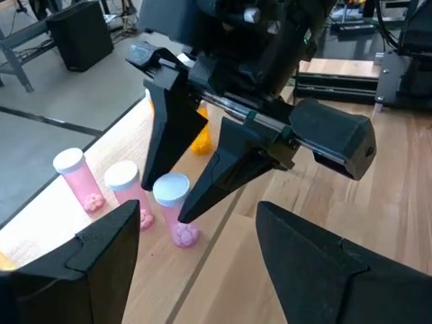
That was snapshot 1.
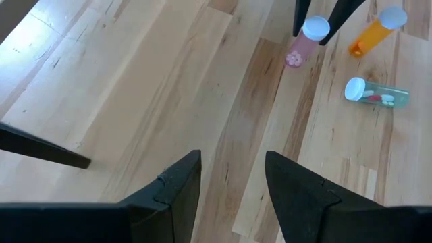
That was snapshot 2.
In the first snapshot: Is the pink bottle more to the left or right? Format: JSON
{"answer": "left"}
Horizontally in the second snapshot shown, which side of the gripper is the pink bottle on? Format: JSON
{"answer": "right"}
